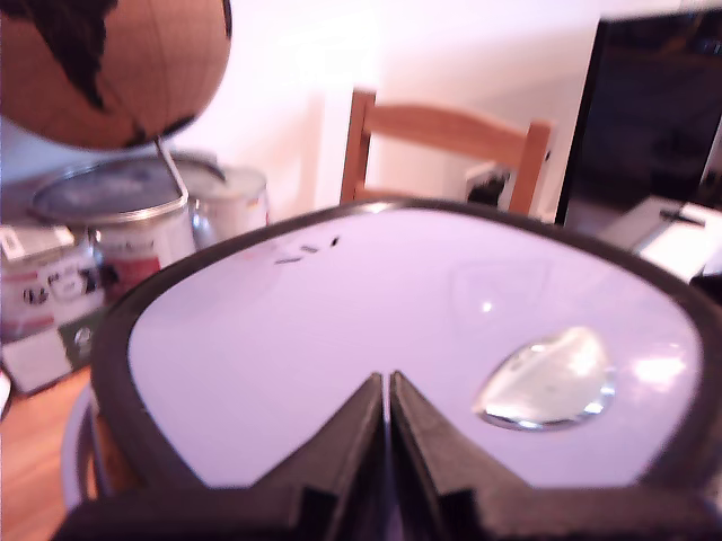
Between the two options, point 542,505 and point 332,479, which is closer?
point 542,505

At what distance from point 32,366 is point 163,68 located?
325 millimetres

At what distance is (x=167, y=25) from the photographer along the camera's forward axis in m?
0.46

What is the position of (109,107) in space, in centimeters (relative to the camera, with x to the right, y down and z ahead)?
(-24.4, -15.4, 49.1)

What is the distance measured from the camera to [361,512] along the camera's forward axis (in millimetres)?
93

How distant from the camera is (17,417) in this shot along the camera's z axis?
493 millimetres

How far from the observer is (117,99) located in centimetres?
48.7

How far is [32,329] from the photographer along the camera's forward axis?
510 mm

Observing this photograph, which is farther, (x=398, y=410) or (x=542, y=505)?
(x=398, y=410)

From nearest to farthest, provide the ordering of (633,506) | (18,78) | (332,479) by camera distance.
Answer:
(633,506), (332,479), (18,78)

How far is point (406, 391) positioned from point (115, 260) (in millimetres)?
532

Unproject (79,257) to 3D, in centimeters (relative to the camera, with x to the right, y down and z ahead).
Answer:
(-29.3, -1.2, 52.8)

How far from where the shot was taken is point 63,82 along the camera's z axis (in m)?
0.46

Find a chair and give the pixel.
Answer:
(446,141)

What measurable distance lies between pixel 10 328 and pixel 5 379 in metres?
0.05

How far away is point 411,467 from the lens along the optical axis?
0.310 feet

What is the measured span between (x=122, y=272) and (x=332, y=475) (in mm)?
557

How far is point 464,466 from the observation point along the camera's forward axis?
0.277ft
